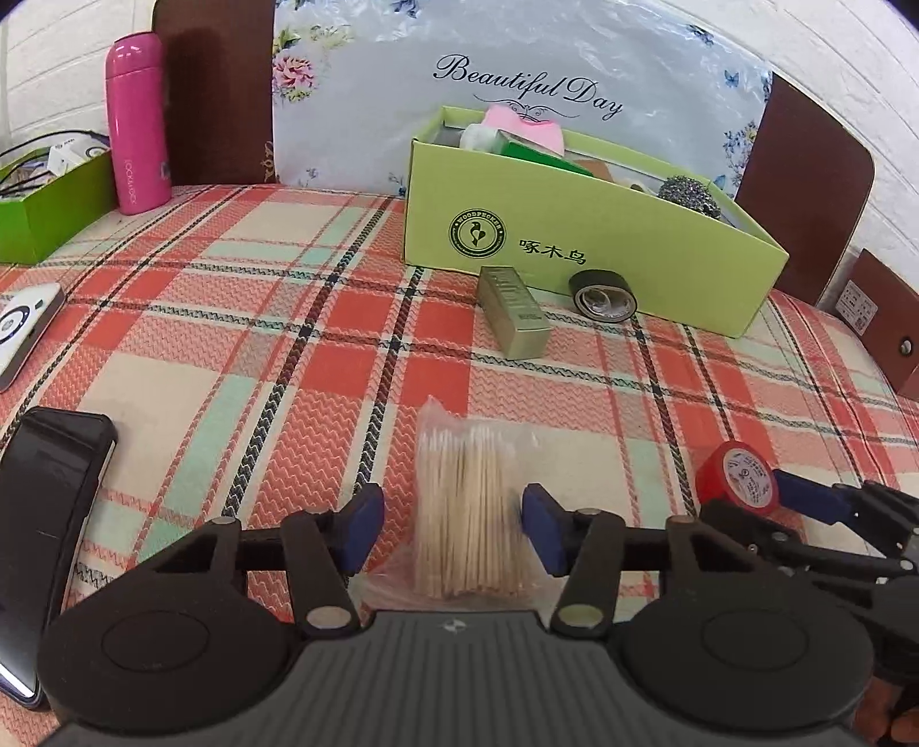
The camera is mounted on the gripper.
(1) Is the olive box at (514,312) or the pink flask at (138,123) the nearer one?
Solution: olive box
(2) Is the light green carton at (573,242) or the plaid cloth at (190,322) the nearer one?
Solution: plaid cloth
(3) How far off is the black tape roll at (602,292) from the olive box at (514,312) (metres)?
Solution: 0.077
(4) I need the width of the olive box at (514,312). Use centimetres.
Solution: 3.1
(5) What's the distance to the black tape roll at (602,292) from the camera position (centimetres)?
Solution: 26.3
